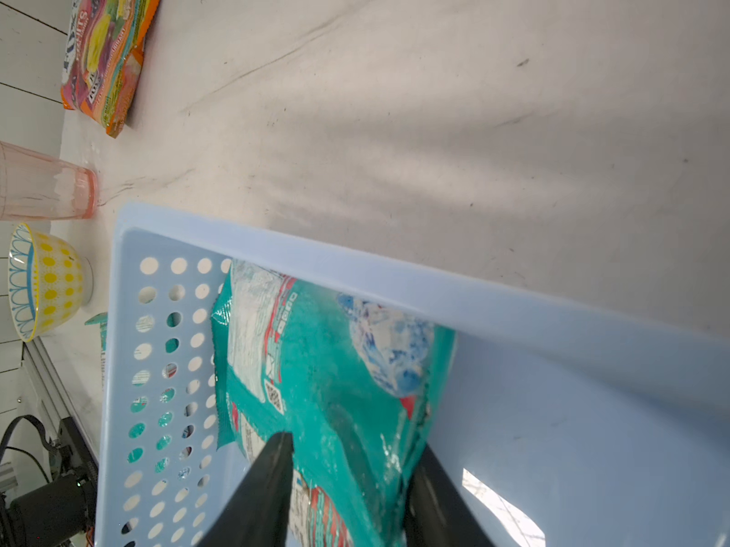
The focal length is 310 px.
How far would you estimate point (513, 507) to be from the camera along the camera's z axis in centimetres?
13.6

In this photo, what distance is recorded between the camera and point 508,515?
137 millimetres

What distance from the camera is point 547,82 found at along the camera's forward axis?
0.410 ft

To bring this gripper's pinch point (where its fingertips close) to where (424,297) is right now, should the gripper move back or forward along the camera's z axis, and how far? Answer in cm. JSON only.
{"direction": "back", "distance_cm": 2.6}

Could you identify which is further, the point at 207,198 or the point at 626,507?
the point at 207,198

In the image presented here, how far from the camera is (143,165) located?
0.918ft

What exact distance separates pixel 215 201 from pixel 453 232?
178 millimetres

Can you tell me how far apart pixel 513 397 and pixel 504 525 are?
53 millimetres

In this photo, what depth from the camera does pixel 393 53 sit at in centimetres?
15.4

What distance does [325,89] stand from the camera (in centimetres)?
17.4

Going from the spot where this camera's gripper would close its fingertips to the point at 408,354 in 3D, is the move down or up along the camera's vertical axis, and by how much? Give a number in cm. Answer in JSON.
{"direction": "up", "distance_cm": 3.0}

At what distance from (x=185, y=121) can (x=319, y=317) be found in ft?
0.757

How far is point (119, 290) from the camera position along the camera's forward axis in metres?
0.144

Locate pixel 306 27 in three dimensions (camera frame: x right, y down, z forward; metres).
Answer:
(-0.035, -0.136, 0.180)

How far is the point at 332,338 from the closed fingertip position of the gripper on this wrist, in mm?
32

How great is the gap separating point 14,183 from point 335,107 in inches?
13.13

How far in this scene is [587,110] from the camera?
120mm

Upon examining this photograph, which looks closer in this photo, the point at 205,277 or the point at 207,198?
the point at 205,277

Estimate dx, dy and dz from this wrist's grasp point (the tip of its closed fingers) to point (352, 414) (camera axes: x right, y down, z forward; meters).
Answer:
(0.002, -0.012, -0.005)

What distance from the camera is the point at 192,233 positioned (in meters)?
0.110

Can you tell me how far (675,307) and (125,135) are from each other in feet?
1.384

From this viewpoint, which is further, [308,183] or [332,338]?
[308,183]

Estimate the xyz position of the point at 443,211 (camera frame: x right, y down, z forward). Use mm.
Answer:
(35, -27, 144)

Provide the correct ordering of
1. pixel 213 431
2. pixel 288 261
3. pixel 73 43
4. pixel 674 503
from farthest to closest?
pixel 73 43
pixel 213 431
pixel 674 503
pixel 288 261

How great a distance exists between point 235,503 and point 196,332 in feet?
0.463

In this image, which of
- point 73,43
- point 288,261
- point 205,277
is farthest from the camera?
point 73,43

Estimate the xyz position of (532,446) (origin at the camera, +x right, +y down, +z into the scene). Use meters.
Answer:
(0.069, 0.067, 0.132)
